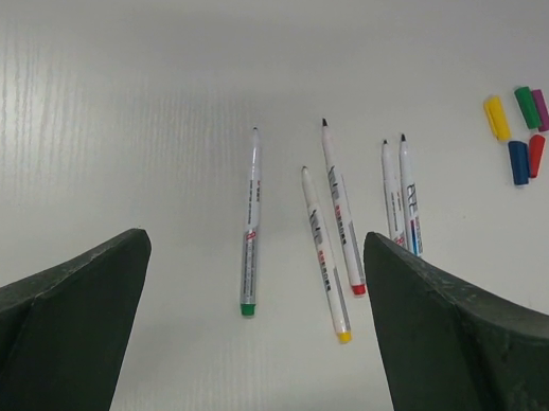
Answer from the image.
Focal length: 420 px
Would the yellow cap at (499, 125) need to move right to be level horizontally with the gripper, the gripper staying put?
No
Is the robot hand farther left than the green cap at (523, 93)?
Yes
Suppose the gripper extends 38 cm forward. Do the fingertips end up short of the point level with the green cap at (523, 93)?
No
